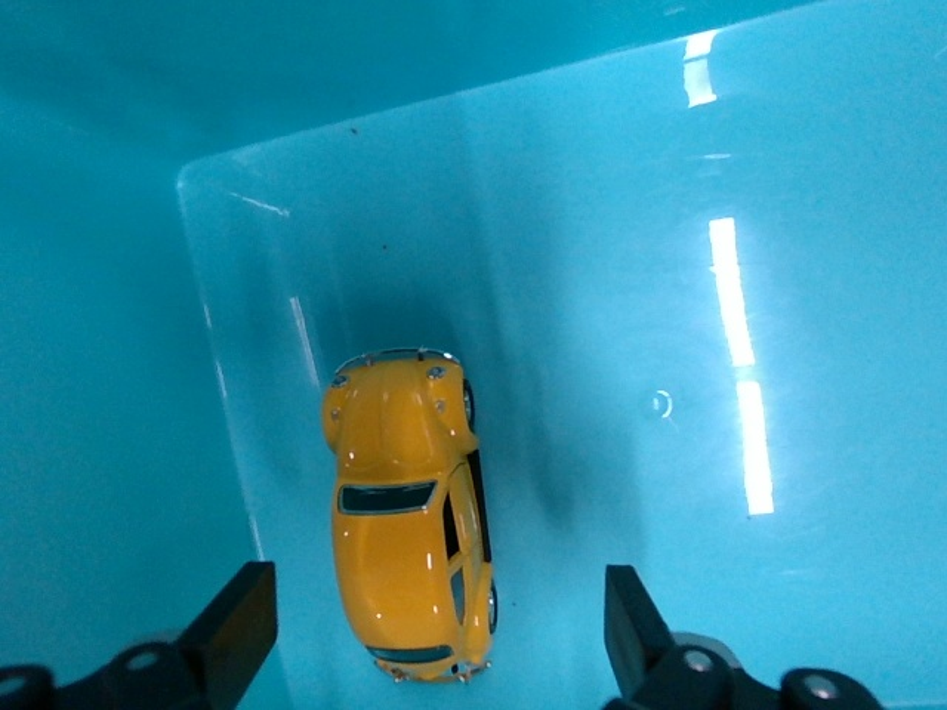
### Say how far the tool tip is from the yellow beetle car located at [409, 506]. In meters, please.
0.032 m

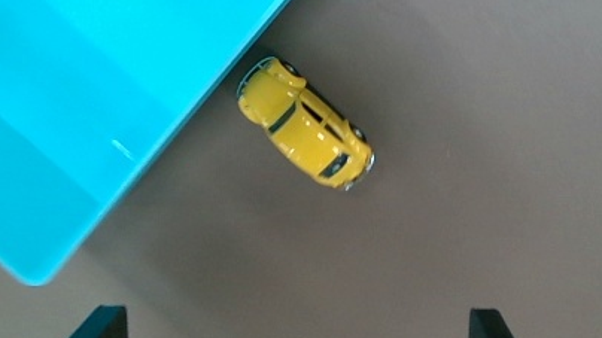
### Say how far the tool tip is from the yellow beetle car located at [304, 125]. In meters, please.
0.239 m

